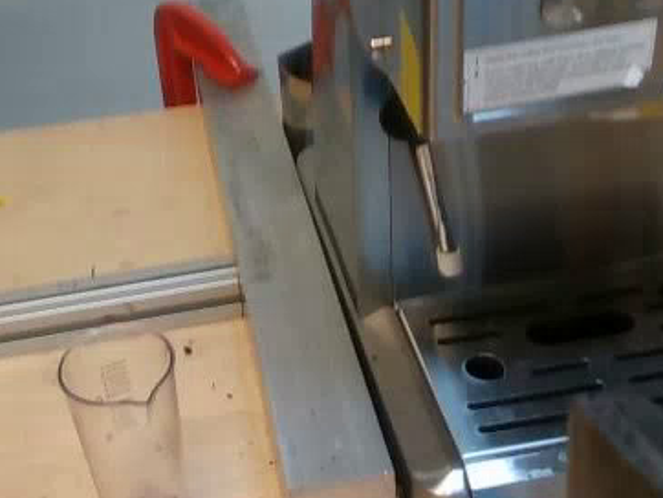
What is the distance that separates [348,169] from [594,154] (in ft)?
0.40

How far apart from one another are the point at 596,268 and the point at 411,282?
3.99 inches

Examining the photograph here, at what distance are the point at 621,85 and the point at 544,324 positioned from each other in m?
0.19

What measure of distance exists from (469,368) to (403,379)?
3.3 centimetres

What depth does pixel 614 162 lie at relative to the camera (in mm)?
575

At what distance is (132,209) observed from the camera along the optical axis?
30.45 inches

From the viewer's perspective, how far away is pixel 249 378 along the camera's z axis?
2.071ft

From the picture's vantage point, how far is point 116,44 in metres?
1.36

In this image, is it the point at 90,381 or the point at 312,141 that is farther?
the point at 312,141

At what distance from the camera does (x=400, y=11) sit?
0.42 meters

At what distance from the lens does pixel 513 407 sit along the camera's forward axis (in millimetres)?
528

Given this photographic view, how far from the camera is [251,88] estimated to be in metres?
0.80

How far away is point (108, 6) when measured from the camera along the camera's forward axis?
1.33 m

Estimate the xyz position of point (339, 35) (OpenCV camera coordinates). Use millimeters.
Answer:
(4, -105, 545)

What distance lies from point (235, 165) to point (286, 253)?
105mm

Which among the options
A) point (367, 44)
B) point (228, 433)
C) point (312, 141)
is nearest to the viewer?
point (367, 44)

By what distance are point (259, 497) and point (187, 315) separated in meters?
0.14

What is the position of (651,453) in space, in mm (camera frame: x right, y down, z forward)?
(28, 18, 103)

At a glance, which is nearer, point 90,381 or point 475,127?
point 475,127

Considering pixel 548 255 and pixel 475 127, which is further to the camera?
pixel 548 255

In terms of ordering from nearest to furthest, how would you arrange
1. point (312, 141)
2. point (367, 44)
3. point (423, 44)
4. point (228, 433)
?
1. point (423, 44)
2. point (367, 44)
3. point (228, 433)
4. point (312, 141)

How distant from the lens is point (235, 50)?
32.12 inches

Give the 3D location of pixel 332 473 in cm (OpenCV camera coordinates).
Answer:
(0.0, 10.2, 50.8)
